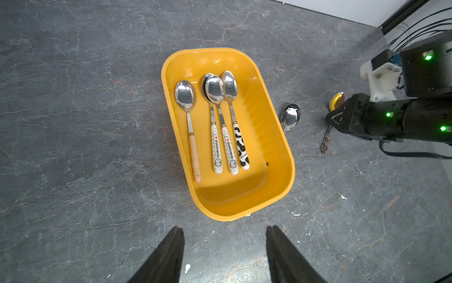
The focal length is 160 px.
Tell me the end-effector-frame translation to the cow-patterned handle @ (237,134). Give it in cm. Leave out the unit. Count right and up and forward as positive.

2, -3, 21

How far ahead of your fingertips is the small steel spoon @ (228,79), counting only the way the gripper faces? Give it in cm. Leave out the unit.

26

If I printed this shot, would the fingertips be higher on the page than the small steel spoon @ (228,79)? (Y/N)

N

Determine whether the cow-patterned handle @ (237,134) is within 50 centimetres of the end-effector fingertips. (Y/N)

Y

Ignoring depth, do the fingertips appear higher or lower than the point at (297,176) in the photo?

lower

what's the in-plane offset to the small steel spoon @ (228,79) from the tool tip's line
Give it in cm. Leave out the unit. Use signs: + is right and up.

1, 5

